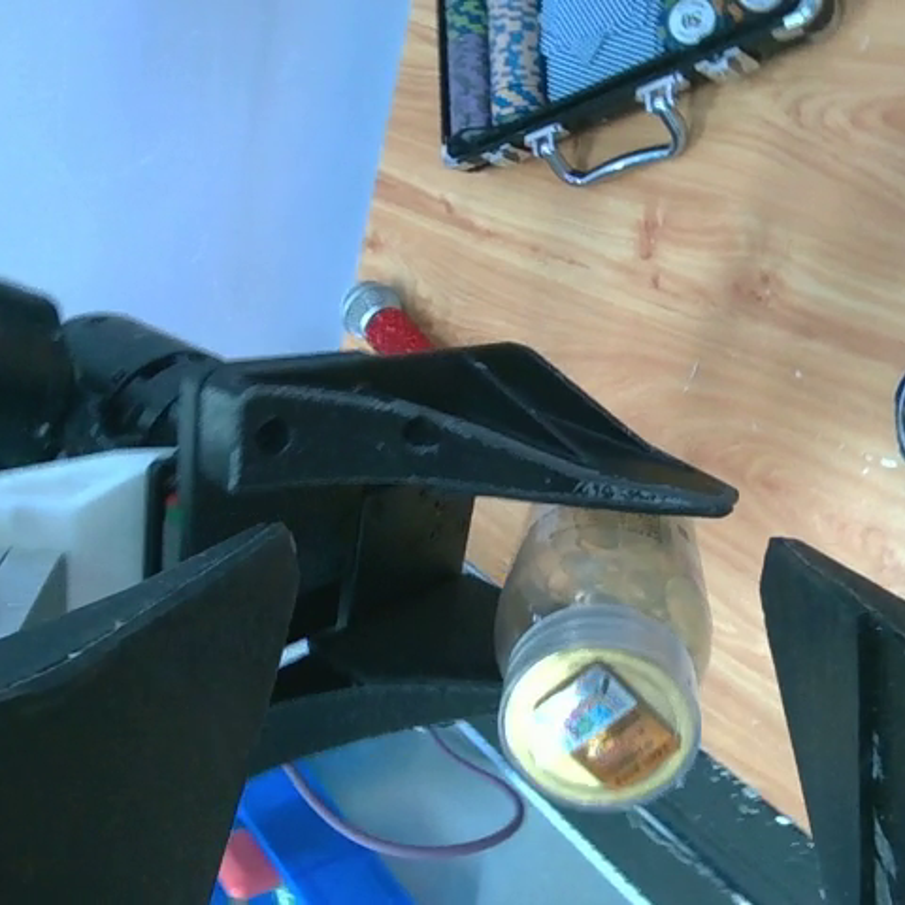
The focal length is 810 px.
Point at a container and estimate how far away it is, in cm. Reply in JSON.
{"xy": [602, 626], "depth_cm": 15.8}
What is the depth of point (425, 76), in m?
0.674
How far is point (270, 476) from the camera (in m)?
0.163
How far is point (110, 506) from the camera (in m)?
0.163
